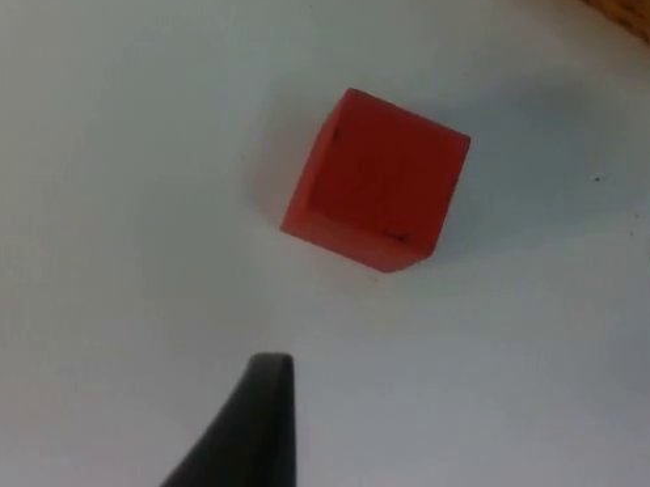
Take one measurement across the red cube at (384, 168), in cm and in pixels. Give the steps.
Physical span ≈ 6.2 cm
Endpoints: (349, 257), (408, 112)
Span in pixels = √((408 - 349)² + (257 - 112)²) = 157 px
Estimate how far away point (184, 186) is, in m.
0.316
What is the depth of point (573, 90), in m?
0.364
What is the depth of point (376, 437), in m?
0.307
